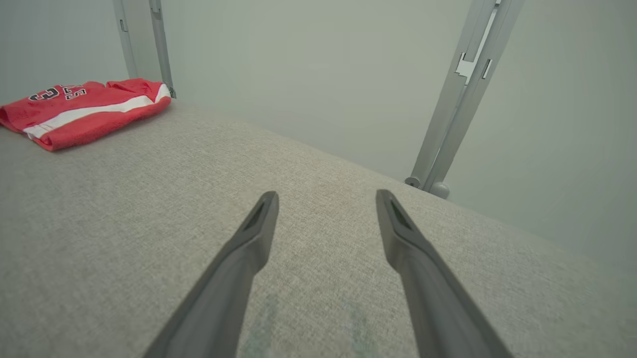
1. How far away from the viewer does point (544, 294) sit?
Approximately 6.6 inches
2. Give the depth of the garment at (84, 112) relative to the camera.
Approximately 11.4 inches
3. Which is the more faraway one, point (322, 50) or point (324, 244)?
Point (322, 50)
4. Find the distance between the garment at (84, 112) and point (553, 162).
Approximately 28.5 inches
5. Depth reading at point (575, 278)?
Approximately 7.5 inches
